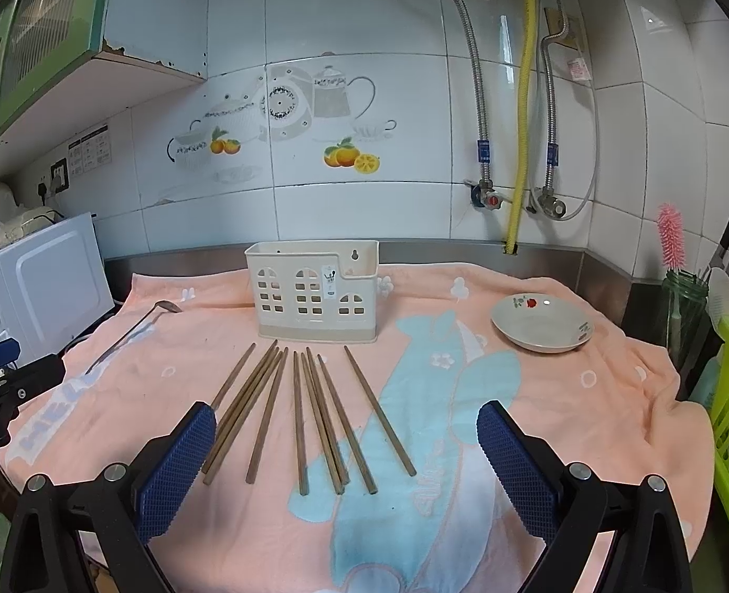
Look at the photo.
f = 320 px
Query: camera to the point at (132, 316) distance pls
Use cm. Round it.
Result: Roughly 53 cm
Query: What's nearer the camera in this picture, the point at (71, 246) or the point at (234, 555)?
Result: The point at (234, 555)
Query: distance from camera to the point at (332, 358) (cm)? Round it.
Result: Roughly 46 cm
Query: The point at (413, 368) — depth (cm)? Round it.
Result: Roughly 43 cm
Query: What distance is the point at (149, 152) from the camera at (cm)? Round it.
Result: Roughly 53 cm
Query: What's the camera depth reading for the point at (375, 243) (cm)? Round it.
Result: Roughly 48 cm
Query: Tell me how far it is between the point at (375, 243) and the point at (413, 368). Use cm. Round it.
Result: Roughly 19 cm
